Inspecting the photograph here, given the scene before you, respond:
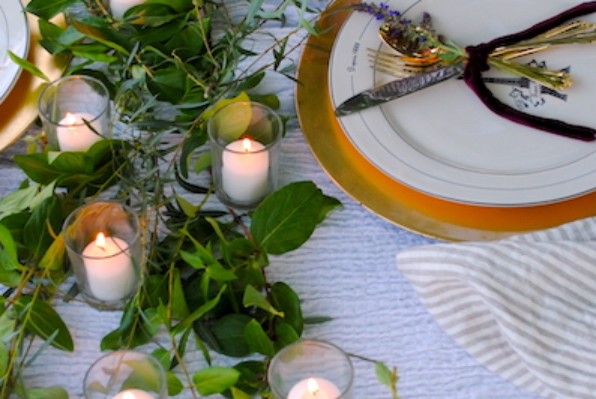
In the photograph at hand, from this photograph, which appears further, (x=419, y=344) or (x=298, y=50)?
(x=298, y=50)

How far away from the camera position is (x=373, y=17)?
3.01 feet

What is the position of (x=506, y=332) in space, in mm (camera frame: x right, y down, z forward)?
(140, 89, 720)

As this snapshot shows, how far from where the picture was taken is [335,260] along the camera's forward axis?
807 mm

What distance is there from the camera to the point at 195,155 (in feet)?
2.85

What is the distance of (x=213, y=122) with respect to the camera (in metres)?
0.79

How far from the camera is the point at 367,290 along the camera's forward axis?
0.79 m

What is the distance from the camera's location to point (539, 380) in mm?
725

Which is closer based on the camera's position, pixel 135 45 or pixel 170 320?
pixel 170 320

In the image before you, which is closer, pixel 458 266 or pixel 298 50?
pixel 458 266

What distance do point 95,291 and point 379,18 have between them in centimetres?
35

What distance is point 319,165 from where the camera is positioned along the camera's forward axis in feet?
2.83

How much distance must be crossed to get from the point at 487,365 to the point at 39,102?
0.39m

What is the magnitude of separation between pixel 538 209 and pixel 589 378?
144 mm

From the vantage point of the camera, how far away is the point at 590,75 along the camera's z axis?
0.88 metres

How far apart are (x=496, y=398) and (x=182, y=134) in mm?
328

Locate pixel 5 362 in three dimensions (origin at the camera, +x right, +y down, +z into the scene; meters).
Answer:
(-0.20, 0.11, 0.70)

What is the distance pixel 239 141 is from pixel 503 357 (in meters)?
0.25

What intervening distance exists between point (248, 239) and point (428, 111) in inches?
7.7

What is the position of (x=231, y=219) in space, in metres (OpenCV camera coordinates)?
(-0.05, 0.02, 0.82)

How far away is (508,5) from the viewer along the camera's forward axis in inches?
36.7
